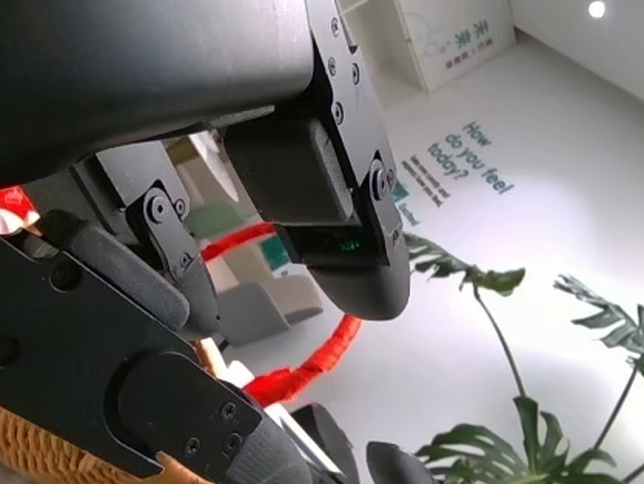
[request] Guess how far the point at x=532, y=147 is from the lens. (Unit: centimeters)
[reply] Estimated at 365.0 cm.
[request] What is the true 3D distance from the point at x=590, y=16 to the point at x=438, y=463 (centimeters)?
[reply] About 283.2 cm.
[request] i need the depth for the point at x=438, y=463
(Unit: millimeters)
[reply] Roughly 1703 mm.
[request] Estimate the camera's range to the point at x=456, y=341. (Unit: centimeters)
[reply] Somewhere near 306.3 cm.
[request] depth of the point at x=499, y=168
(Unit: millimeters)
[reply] Roughly 3645 mm.
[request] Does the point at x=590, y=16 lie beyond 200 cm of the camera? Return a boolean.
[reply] true
